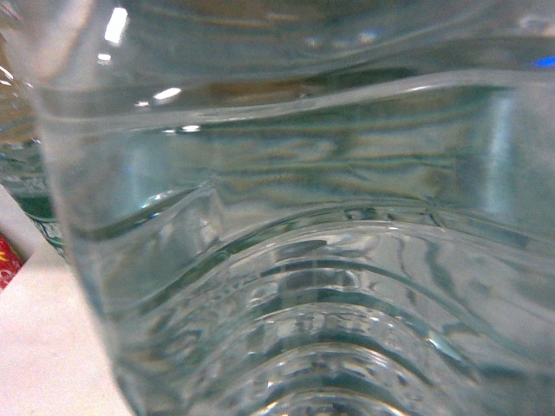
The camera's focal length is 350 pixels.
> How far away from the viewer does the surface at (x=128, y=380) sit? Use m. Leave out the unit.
0.197
